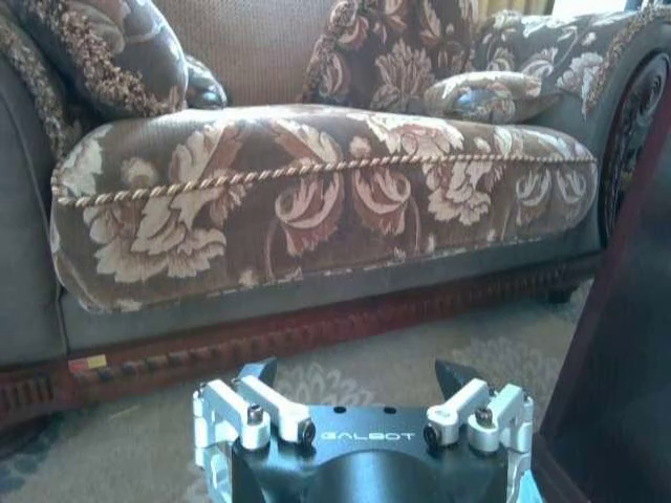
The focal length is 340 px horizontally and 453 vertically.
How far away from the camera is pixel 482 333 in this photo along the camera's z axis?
3.588 feet

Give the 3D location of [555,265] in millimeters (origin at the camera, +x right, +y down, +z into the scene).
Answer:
(723, 26, 1147)

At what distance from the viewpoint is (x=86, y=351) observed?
0.620m

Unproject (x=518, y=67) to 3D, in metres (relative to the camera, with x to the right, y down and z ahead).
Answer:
(0.676, -0.536, 1.294)

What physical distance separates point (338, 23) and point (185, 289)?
0.934 metres

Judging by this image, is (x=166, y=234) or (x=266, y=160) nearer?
(x=166, y=234)

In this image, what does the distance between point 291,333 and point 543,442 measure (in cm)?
56.0

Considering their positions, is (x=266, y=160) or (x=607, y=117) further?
(x=607, y=117)

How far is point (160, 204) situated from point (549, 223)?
3.066 feet

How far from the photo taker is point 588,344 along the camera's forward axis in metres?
0.617

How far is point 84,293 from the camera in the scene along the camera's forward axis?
523 mm

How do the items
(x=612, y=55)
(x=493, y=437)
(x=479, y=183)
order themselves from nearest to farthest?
(x=493, y=437), (x=479, y=183), (x=612, y=55)

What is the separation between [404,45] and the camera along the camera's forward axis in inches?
50.57

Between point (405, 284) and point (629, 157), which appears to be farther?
point (629, 157)

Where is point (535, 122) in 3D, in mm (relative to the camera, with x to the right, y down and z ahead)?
(617, -317, 1078)

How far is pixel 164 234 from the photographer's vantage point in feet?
1.756

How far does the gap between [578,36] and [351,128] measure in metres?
0.960

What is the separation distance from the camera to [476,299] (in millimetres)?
1025

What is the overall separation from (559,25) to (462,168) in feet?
2.712

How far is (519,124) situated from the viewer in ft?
3.518

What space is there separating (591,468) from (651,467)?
0.307 feet

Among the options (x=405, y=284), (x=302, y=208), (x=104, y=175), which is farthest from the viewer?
(x=405, y=284)

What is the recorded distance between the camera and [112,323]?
2.046 ft
